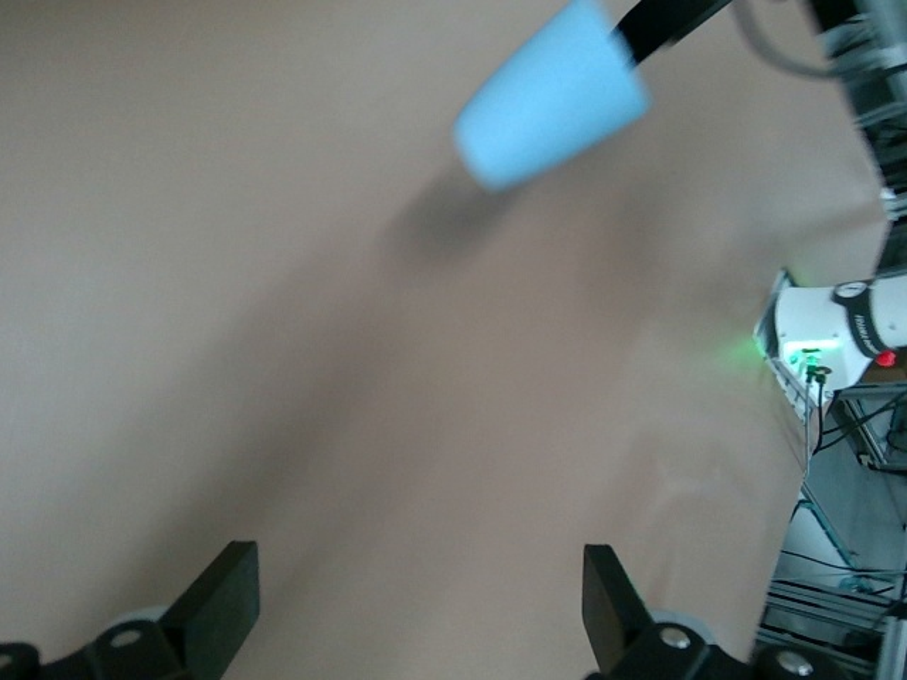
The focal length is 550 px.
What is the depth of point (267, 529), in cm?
45.1
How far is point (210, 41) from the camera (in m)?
0.470
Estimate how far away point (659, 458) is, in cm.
75.0
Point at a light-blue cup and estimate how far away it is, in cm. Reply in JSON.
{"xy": [569, 88], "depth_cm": 36.1}
